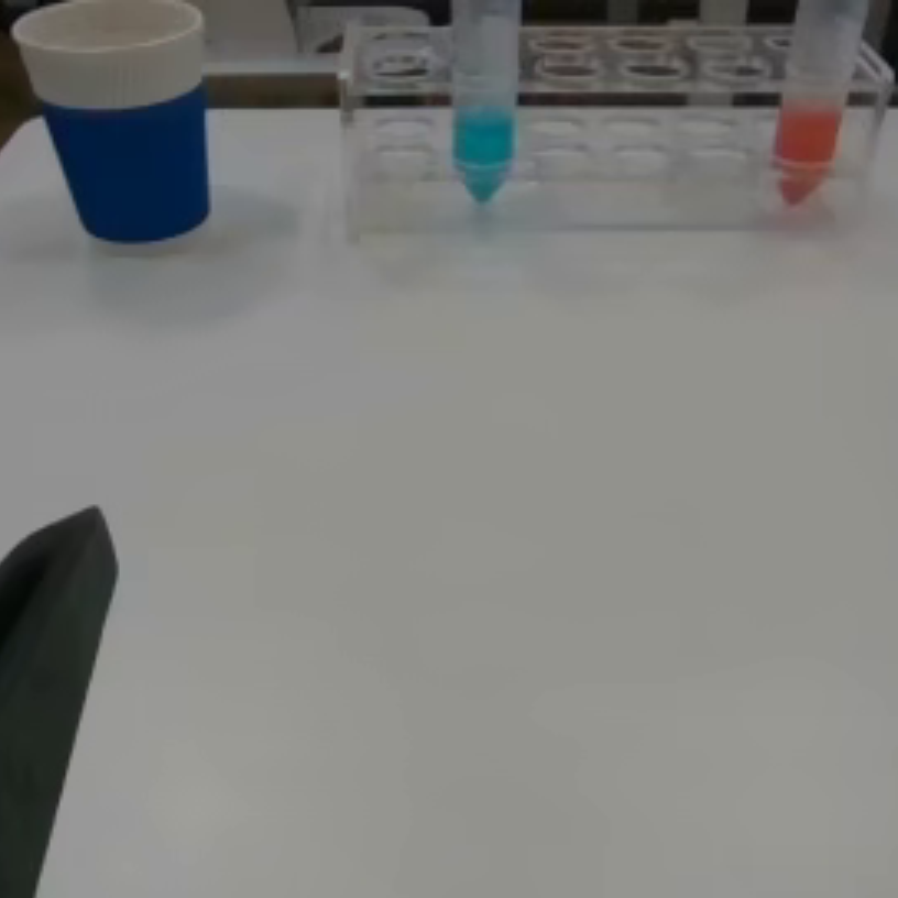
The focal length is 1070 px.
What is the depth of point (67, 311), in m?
0.443
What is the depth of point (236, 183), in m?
0.535
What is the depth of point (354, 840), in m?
0.259
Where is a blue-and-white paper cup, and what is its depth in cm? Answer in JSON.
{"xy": [117, 143], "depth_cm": 44.0}
